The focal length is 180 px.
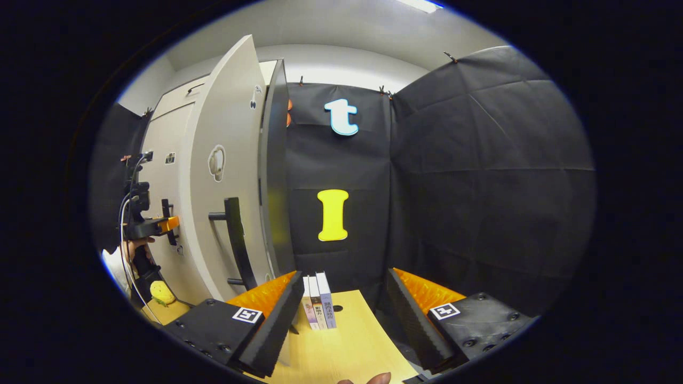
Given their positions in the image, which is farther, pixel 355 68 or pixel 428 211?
pixel 355 68

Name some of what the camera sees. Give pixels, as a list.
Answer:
- wooden table (351, 341)

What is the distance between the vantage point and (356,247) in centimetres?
57.3

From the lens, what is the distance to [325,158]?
530mm

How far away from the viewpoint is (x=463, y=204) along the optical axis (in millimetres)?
308

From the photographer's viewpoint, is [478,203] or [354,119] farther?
[354,119]

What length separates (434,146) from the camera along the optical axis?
0.383 metres

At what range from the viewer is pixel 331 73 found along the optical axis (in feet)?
1.754

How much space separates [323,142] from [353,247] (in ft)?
1.360

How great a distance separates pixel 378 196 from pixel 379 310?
1.994ft

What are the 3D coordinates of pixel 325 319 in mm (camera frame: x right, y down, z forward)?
(-27, 226, 209)

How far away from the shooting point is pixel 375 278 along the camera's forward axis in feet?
1.965

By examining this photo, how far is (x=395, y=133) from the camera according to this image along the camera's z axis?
544mm

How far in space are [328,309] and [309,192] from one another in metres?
0.381

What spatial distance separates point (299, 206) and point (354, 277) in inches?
14.46

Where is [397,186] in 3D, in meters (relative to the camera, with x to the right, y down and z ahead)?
(0.183, -0.037, 0.546)

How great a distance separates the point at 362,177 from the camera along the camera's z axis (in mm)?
561

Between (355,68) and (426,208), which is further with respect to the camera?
(355,68)
